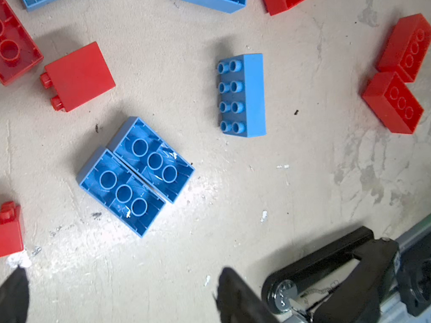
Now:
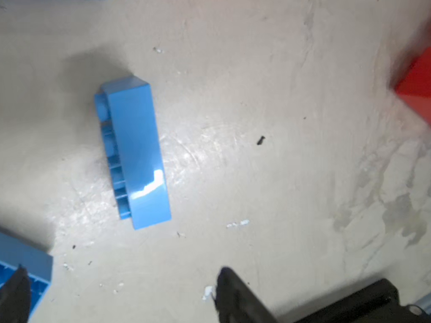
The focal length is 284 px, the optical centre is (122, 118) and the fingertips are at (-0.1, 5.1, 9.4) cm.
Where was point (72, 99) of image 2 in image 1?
[204, 66]
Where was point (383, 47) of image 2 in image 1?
[354, 70]
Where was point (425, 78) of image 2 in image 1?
[376, 87]
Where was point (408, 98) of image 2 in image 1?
[368, 99]
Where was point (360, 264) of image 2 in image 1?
[349, 212]
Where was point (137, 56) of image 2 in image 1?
[238, 48]
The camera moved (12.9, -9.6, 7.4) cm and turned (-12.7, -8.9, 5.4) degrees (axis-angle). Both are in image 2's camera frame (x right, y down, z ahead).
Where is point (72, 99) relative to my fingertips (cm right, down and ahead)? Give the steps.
Match in image 1: (204, 66)
Lens distortion: small
With the camera's turn undone = (204, 66) rotated by (12.7, 8.9, -5.4) degrees = (254, -20)
Parallax in x = 254 - 72 = 182 px
Pixels from centre = 254 - 122 = 132 px
Depth = (focal length * move right - pixels from centre * move ahead) / parallax = (284 * 12.9 - 132 * 7.4) / 182 = (3663.6 - 976.8) / 182 = 2686.8 / 182 = 14.8 cm
Right of the camera = (x - centre x) * depth / focal length = (72 - 122) * 14.8 / 284 = -2.6 cm
Down from the camera = (y - centre y) * depth / focal length = (99 - 118) * 14.8 / 284 = -1.0 cm
From the fingertips = (right, down, depth) - fingertips = (-2.6, -1.0, 14.8) - (-0.1, 5.1, 9.4) = (-2.5, -6.1, 5.4) cm
Between the fingers? no
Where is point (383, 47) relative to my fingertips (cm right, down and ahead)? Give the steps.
Match in image 1: (354, 70)
Lens distortion: small
With the camera's turn undone = (354, 70) rotated by (12.7, 8.9, -5.4) degrees = (454, -44)
Parallax in y = -44 - 47 = -91 px
Pixels from centre = -44 - 118 = -162 px
Depth = (focal length * move down - pixels from centre * move ahead) / parallax = (284 * (-9.6) - (-162) * 7.4) / (-91) = (-2726.4 - (-1198.8)) / (-91) = -1527.6 / (-91) = 16.8 cm
Right of the camera: about 15.5 cm
Down from the camera: about -3.9 cm
From the fingertips = (right, down, depth) - fingertips = (15.5, -3.9, 16.8) - (-0.1, 5.1, 9.4) = (15.6, -9.0, 7.4) cm
Between the fingers? no
